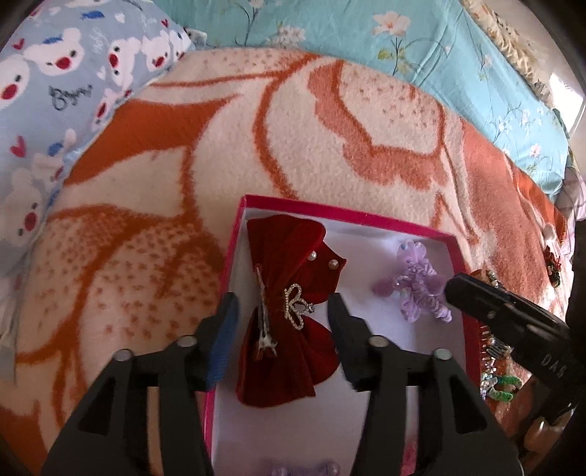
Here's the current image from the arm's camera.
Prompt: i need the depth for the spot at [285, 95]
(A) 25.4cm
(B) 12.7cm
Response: (A) 25.4cm

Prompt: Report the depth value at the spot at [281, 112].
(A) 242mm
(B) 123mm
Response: (A) 242mm

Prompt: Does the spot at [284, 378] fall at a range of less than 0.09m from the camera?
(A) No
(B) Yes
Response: (A) No

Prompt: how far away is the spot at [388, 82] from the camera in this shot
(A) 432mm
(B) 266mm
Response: (B) 266mm

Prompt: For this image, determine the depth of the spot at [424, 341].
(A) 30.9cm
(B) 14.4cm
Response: (B) 14.4cm

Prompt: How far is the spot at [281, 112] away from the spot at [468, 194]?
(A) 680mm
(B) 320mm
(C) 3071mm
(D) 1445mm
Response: (B) 320mm

